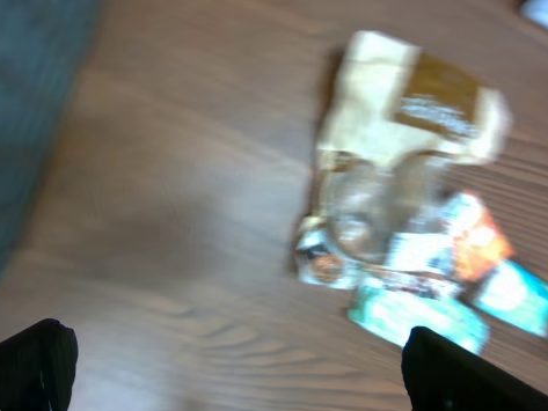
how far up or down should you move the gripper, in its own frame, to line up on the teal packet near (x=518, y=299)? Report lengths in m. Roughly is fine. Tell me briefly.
Go 0.16 metres down.
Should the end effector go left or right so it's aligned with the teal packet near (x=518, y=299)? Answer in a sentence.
With the gripper as reference, the teal packet near (x=518, y=299) sits to the right.
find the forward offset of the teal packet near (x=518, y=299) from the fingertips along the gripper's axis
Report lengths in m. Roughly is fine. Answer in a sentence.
For the fingertips to be even with the teal packet near (x=518, y=299), the arm must advance 0.21 metres.
